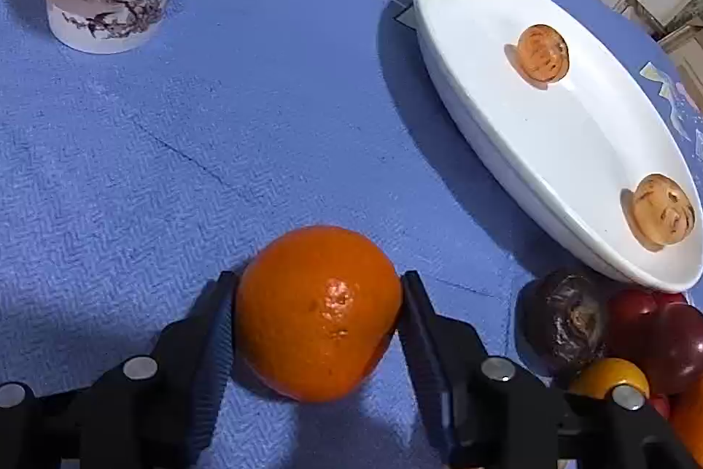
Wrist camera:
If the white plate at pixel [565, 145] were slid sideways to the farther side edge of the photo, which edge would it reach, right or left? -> left
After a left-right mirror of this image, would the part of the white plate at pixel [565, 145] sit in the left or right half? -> left
